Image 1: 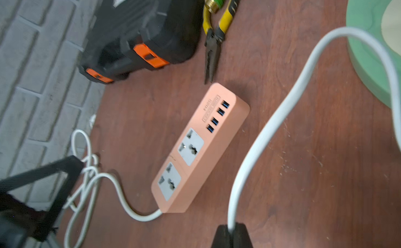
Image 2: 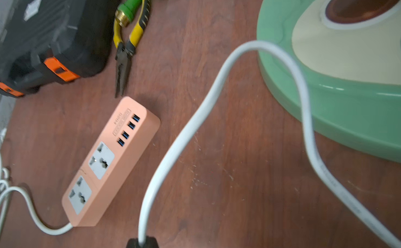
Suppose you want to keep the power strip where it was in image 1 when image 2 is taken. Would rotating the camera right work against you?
Yes
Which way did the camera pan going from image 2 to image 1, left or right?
Left
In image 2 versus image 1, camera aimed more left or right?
Right
